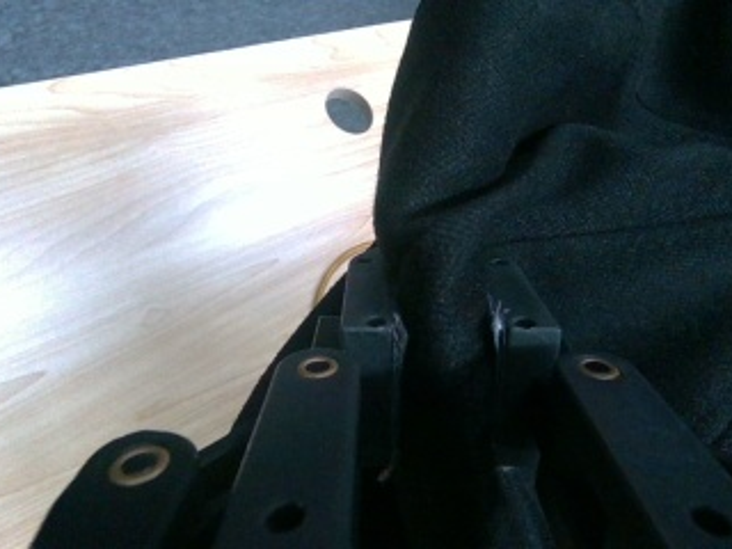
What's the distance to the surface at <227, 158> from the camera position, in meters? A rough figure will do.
About 0.42 m from the camera.

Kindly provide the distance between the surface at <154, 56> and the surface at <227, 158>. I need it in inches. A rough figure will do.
37 in or so.

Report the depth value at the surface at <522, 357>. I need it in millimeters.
It's about 78 mm away.

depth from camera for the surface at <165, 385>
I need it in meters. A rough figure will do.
0.35 m, roughly.

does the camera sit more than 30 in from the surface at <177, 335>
No

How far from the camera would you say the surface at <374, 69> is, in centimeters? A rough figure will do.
The depth is 52 cm.

